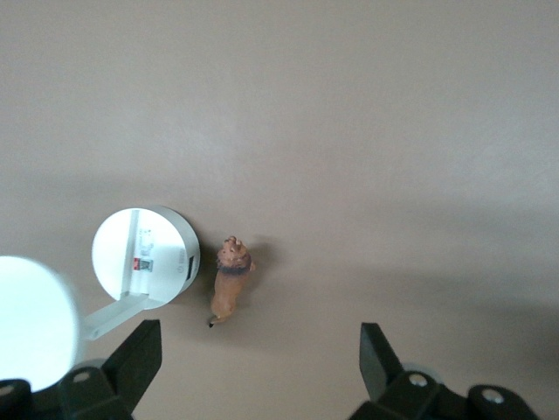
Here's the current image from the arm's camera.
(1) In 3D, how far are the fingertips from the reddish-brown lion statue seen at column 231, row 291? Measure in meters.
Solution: 0.20 m
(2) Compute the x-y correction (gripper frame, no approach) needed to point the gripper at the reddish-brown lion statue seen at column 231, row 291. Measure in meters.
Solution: 0.04 m to the left, then 0.04 m down
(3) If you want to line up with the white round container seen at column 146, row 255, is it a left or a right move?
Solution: Left
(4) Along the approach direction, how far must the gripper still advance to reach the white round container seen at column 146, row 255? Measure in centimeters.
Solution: 22 cm
